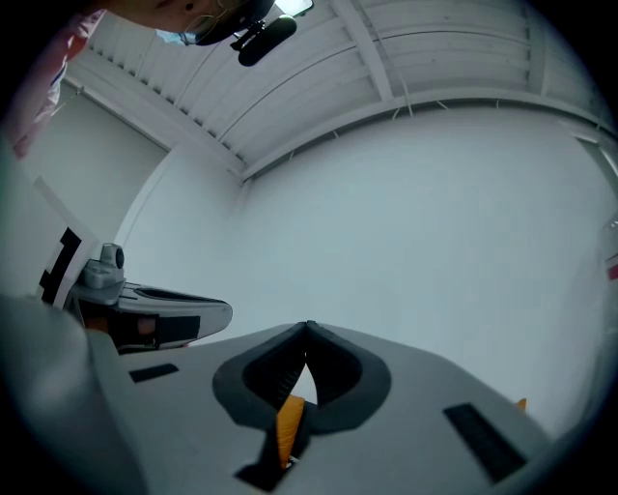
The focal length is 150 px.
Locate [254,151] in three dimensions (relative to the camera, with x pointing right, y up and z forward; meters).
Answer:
(-0.667, 1.162, 1.504)

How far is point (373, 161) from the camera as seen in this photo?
0.878m

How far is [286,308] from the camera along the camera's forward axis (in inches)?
30.92

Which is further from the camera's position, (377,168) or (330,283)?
(377,168)

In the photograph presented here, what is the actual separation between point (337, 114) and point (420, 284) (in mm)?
1452

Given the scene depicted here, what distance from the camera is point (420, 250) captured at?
555 millimetres

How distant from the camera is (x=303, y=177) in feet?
3.879

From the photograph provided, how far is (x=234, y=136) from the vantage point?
1.316 metres

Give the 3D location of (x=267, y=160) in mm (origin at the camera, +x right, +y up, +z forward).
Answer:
(-468, 969, 1450)

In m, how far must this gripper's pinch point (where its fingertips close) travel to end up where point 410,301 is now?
0.597

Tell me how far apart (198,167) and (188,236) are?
76.2cm

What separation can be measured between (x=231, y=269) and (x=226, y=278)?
0.323 ft

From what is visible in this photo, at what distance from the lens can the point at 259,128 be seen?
48.99 inches

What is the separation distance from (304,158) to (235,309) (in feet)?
4.869

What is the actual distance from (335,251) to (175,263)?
1.359 m

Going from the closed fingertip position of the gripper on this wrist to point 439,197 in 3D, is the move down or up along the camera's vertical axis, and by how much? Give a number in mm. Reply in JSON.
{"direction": "up", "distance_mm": 310}

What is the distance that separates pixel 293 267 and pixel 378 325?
55.4 centimetres

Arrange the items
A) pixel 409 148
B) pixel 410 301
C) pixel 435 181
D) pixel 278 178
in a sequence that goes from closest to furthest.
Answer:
pixel 410 301 < pixel 435 181 < pixel 409 148 < pixel 278 178

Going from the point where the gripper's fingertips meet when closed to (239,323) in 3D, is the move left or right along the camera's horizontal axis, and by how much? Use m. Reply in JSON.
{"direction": "left", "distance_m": 0.491}

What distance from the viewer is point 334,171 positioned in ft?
3.354

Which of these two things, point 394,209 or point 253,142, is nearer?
point 394,209

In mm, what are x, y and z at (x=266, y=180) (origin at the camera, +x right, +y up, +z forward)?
(-495, 762, 1518)

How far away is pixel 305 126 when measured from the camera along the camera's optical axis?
1.216 m

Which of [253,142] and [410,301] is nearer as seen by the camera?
[410,301]

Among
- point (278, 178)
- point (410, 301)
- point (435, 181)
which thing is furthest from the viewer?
point (278, 178)

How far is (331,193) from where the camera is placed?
3.120 feet

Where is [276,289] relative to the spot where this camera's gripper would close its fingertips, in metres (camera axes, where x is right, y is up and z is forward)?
(-0.199, -0.203, 0.764)
